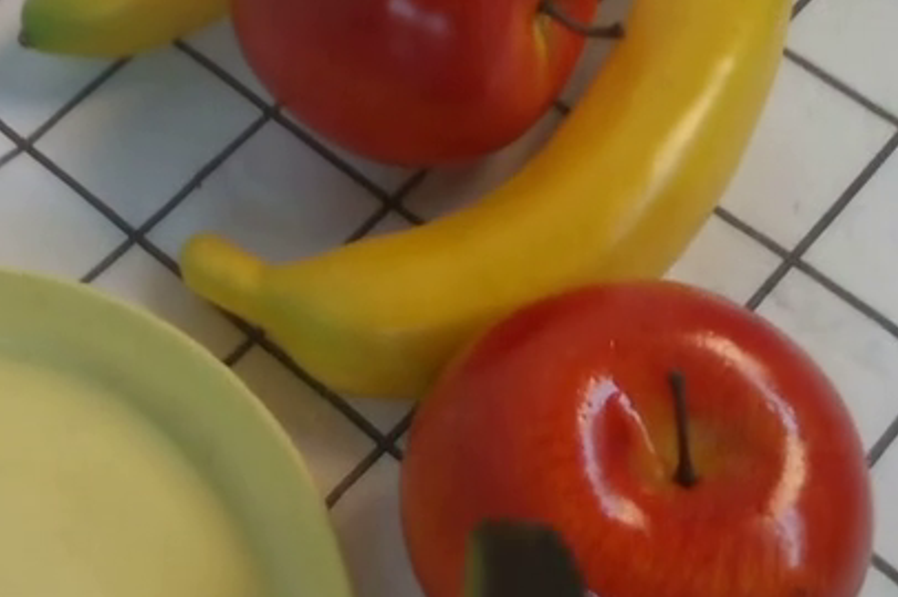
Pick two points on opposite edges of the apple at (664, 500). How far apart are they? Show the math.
True size: about 7.8 cm
Opposite edges: (429, 392), (857, 589)
Apparent size = sqrt((857 - 429)^2 + (589 - 392)^2) = 471 px
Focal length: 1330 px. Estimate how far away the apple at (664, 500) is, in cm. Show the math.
Depth = focal length * true size / apparent size = 1330 * 7.8 / 471 = 22.0 cm
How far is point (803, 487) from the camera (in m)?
0.22
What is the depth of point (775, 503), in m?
0.22
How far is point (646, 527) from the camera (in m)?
0.22
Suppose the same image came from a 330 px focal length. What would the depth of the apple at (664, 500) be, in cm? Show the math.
Depth = focal length * true size / apparent size = 330 * 7.8 / 471 = 5.5 cm
